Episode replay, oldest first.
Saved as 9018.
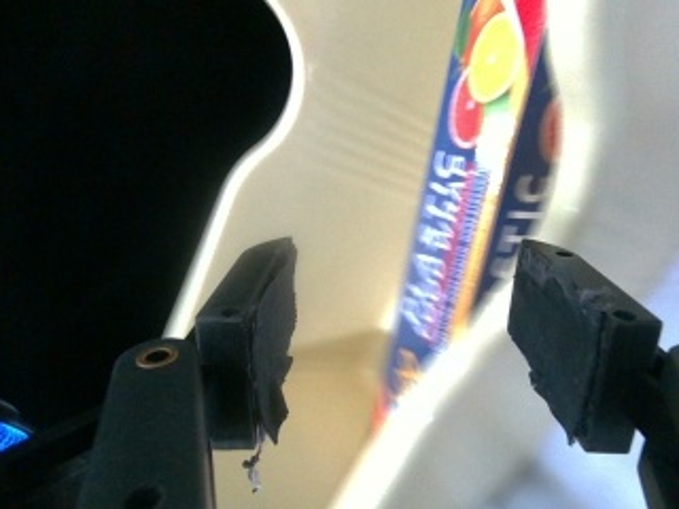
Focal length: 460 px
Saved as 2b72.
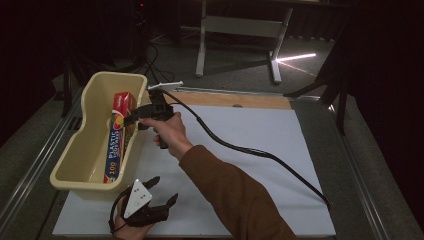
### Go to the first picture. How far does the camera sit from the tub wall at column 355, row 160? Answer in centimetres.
About 27.1 cm.

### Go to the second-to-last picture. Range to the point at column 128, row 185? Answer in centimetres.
About 62.7 cm.

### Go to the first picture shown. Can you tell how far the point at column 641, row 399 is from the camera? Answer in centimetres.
About 6.8 cm.

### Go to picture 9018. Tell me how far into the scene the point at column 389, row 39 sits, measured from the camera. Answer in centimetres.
About 24.0 cm.

